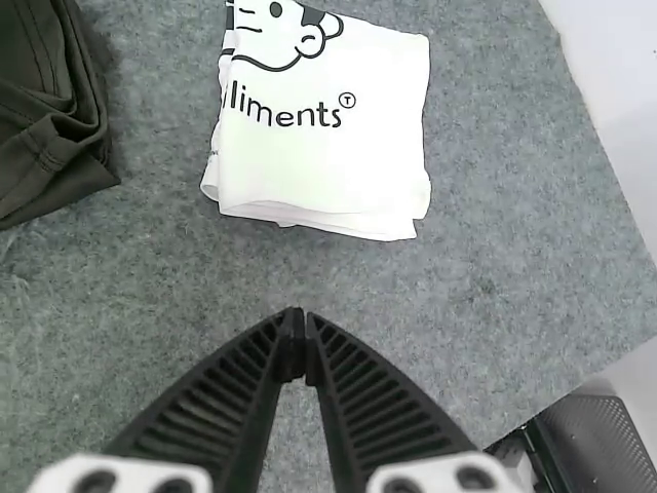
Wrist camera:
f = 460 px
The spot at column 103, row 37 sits 291 millimeters from the camera.
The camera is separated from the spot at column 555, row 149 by 423 millimeters.
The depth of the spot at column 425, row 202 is 318 millimeters.
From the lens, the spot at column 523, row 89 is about 424 millimeters away.
